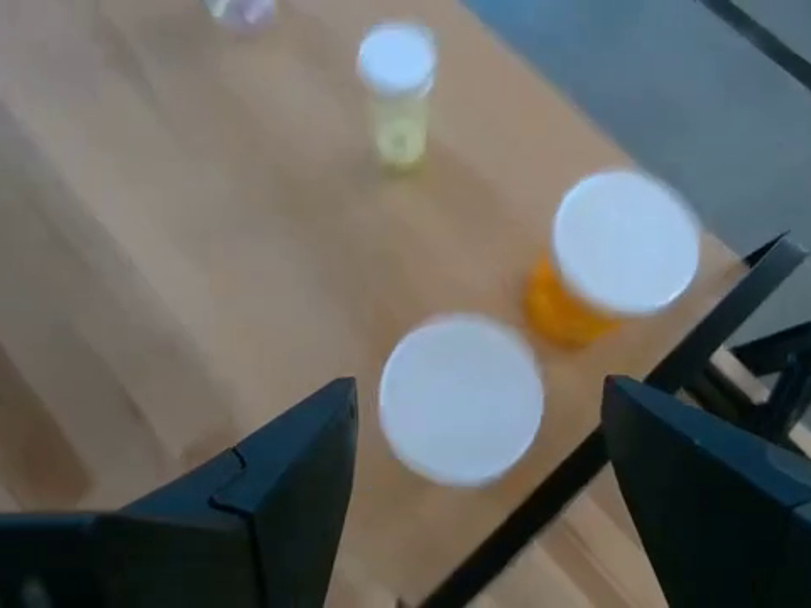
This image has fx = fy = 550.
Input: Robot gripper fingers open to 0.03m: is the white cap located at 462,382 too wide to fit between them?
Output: Yes
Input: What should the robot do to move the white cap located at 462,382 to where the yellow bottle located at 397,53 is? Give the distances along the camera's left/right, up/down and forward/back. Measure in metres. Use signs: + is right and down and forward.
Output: -0.020, -0.105, 0.034
